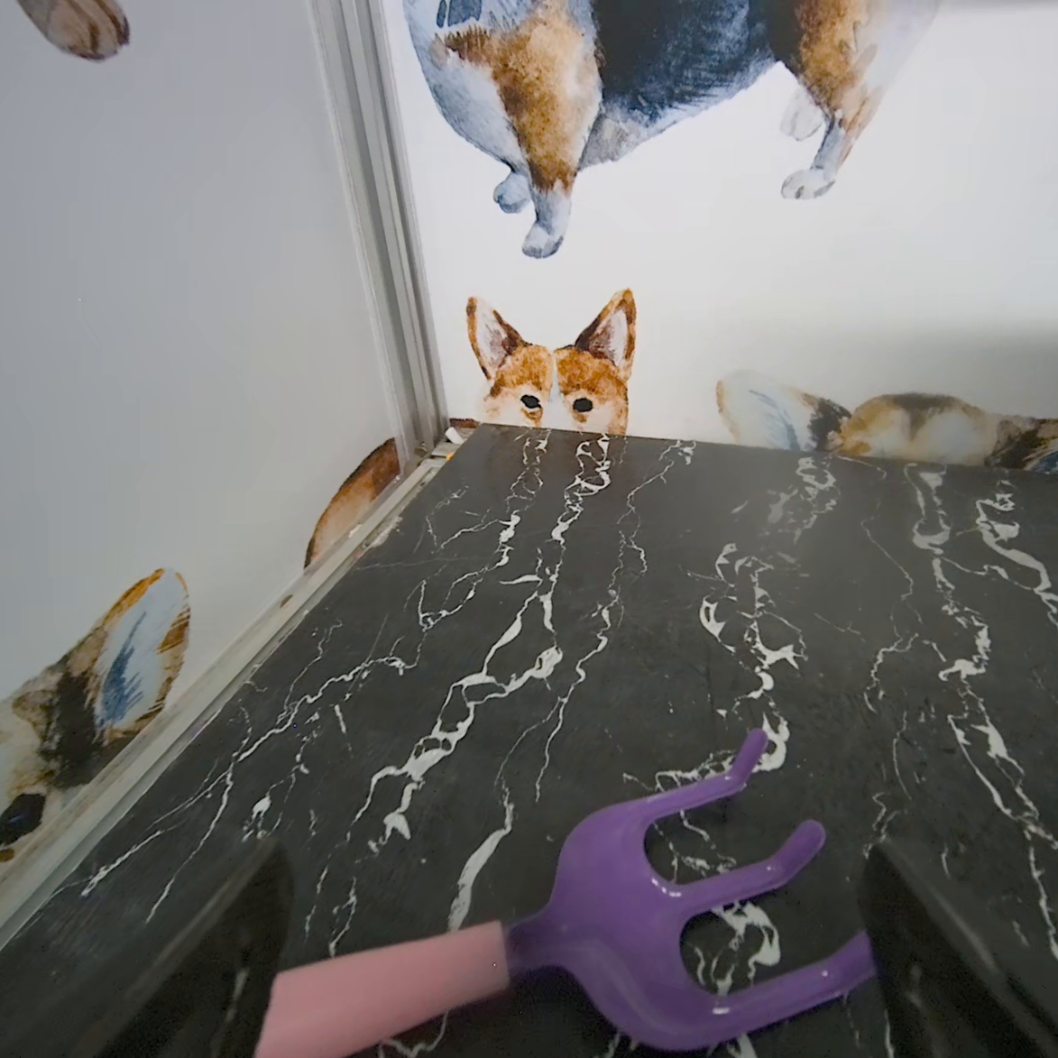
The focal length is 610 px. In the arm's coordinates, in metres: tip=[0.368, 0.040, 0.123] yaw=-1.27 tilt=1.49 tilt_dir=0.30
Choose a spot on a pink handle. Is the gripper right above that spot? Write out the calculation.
Pink handle: pixel (347, 1001)
Going straight down, the gripper lands: below the image
Error right in the image ≈ -0.068 m
Error up in the image ≈ 0.025 m
Image right, in the arm's axes = (cos(yaw), sin(yaw)) = (cos(-1.27), sin(-1.27)) = (0.296, -0.955)
Image up, in the arm's axes = (-sin(yaw), cos(yaw)) = (0.955, 0.296)
Move = error right * image right + error up * image up = -0.068 * (0.296, -0.955) + 0.025 * (0.955, 0.296) = (0.004, 0.072) m
Target = tip + move = (0.368, 0.040) + (0.004, 0.072) = (0.372, 0.112) m
Distance to move = sqrt(0.004^2 + 0.072^2) = 0.072 m
Lined up (within 0.02 m)? 0.072 >= 0.02, so no
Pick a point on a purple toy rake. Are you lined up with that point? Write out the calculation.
Purple toy rake: pixel (606, 930)
Going straight down, the gripper lands: below the image
Error right in the image ≈ 0.005 m
Error up in the image ≈ 0.043 m
Image right, in the arm's axes = (cos(yaw), sin(yaw)) = (cos(-1.27), sin(-1.27)) = (0.296, -0.955)
Image up, in the arm's axes = (-sin(yaw), cos(yaw)) = (0.955, 0.296)
Move = error right * image right + error up * image up = 0.005 * (0.296, -0.955) + 0.043 * (0.955, 0.296) = (0.043, 0.008) m
Target = tip + move = (0.368, 0.040) + (0.043, 0.008) = (0.411, 0.048) m
Distance to move = sqrt(0.043^2 + 0.008^2) = 0.044 m
Lined up (within 0.02 m)? 0.044 >= 0.02, so no
